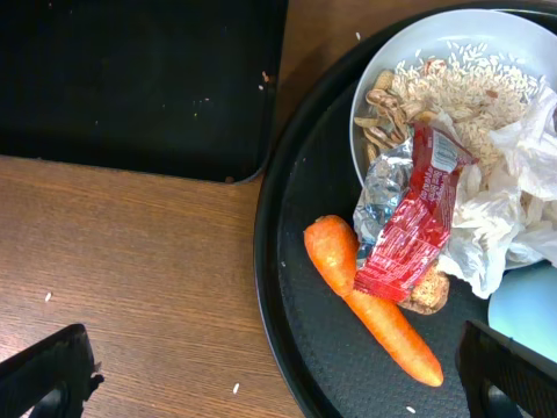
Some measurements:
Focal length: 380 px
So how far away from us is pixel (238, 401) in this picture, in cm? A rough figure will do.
That's 25 centimetres.

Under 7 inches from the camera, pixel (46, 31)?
no

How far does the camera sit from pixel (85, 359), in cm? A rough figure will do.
I'd say 9 centimetres.

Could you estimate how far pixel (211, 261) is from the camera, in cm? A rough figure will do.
26 centimetres or so.

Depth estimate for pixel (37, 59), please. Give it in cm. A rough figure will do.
It's roughly 28 centimetres from the lens.

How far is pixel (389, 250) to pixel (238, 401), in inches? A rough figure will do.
About 6 inches, straight-line.

